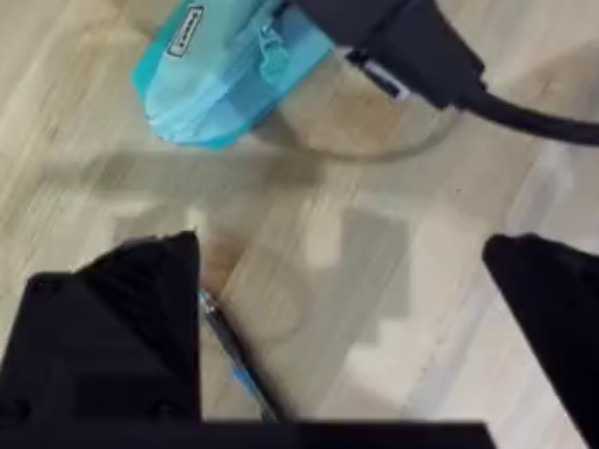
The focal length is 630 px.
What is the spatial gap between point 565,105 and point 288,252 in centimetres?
20.7

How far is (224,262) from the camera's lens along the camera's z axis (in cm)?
40.5

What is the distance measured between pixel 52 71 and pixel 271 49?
163 mm

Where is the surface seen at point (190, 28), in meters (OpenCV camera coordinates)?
(-0.064, -0.115, 0.359)

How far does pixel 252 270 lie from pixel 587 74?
0.257m

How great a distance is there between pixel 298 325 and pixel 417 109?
162mm

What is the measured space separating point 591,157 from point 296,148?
7.60 inches

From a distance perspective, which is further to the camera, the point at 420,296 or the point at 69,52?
the point at 420,296

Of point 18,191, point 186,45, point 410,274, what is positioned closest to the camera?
point 186,45

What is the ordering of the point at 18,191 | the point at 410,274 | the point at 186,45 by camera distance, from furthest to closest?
the point at 410,274
the point at 18,191
the point at 186,45

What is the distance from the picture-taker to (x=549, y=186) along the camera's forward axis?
1.443ft

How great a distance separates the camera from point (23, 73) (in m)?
0.386

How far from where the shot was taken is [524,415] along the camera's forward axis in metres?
0.435

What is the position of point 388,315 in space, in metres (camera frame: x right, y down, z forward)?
(0.056, 0.059, 0.422)

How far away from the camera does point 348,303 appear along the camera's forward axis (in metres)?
0.418

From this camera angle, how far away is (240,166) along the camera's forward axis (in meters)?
0.408

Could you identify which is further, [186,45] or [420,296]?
[420,296]

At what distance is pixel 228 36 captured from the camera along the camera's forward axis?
0.319 m

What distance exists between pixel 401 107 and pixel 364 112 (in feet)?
0.083

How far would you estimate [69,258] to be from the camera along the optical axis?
391mm

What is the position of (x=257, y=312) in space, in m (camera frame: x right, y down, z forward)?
(-0.028, 0.057, 0.408)

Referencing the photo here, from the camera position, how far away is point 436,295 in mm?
427

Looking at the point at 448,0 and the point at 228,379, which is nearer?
the point at 228,379
